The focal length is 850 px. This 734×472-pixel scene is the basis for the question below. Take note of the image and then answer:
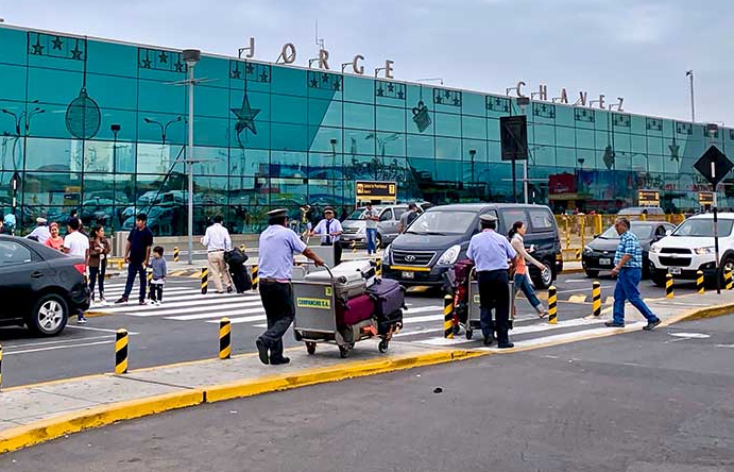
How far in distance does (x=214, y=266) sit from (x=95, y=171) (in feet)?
78.9

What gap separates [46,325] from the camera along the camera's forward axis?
12.9 meters

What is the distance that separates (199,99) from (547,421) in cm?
4056

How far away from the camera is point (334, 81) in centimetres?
5189

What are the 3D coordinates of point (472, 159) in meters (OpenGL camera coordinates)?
(7.45, 5.38, -60.25)

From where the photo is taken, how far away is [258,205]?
4843 centimetres

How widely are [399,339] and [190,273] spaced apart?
51.9 feet

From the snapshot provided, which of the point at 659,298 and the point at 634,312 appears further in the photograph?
the point at 659,298

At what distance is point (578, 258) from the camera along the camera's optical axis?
30536 millimetres

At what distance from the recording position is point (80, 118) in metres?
41.1

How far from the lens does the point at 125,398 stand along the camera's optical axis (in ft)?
26.2

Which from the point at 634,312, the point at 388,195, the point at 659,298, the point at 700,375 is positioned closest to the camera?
the point at 700,375

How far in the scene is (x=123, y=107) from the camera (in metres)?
42.6

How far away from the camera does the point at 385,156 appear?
54.9 m

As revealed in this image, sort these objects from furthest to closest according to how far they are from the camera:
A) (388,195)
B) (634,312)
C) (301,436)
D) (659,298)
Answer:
(388,195) → (659,298) → (634,312) → (301,436)

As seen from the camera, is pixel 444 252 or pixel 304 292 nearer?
pixel 304 292

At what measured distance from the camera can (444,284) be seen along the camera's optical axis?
17445 millimetres

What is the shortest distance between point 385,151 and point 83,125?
20264mm

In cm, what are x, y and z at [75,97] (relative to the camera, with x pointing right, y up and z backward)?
(-1397, 665, -4088)

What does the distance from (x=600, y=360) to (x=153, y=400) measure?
5.66 m

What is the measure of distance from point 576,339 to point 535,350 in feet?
4.40

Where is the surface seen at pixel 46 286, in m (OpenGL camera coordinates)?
(-4.86, -0.76, -12.90)

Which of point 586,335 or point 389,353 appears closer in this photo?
point 389,353
